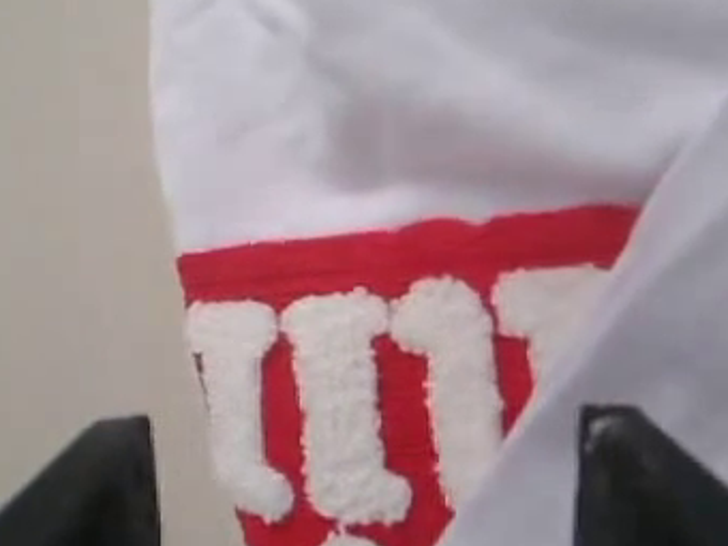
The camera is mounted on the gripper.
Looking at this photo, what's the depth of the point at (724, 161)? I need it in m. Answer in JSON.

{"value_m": 0.157}

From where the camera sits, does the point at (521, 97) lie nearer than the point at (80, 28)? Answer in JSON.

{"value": true}

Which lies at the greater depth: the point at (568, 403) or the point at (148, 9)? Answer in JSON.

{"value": "point at (148, 9)"}

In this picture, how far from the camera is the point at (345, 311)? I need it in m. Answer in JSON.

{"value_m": 0.190}

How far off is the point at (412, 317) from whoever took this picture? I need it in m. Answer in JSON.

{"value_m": 0.184}

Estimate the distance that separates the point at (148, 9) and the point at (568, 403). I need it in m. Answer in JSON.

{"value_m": 0.156}

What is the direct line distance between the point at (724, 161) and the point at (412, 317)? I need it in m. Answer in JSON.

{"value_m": 0.058}

